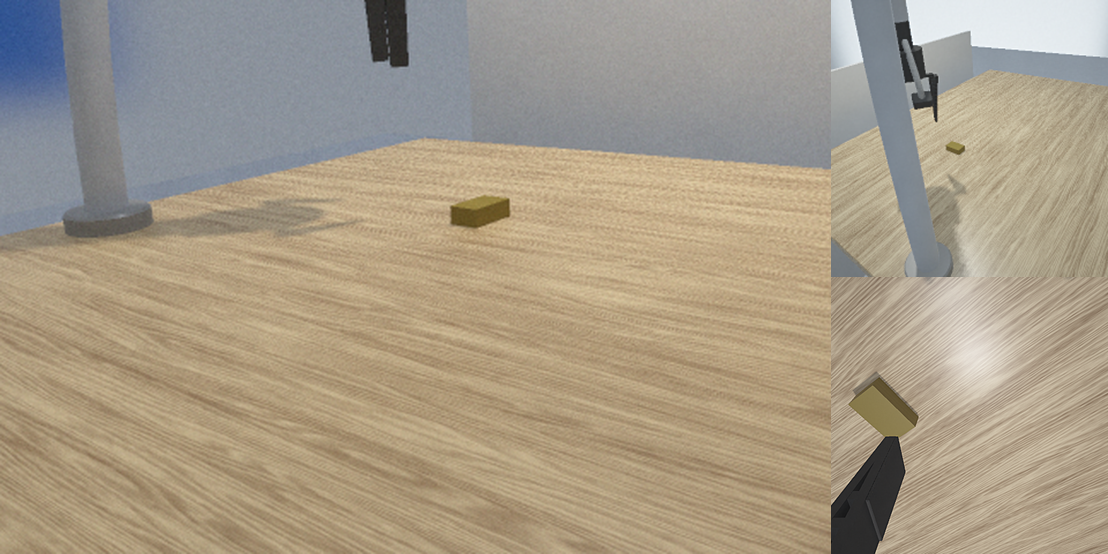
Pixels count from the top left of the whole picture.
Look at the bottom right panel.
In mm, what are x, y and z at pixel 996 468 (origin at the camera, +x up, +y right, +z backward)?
(-61, 31, -305)

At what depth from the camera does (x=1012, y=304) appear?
21.4cm

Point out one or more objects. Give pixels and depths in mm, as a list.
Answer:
- block [884,409]: 246 mm

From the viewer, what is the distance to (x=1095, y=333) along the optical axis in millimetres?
224

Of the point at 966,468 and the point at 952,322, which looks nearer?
the point at 952,322

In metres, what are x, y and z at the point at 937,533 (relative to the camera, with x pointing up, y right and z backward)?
(-0.162, -0.044, -0.367)

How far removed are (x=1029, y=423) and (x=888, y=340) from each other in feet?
0.510

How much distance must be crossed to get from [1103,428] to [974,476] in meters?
0.153

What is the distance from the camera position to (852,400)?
0.242m

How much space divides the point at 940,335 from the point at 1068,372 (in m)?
0.120

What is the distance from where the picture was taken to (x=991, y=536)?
370 mm

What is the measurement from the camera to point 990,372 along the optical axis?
244mm

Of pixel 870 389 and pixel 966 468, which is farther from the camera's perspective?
pixel 966 468

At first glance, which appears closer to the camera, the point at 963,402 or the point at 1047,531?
the point at 963,402

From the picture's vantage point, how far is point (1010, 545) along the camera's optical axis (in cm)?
38.1

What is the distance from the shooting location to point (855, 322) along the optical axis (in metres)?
0.224

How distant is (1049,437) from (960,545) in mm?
214

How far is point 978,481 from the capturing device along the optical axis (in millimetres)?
316
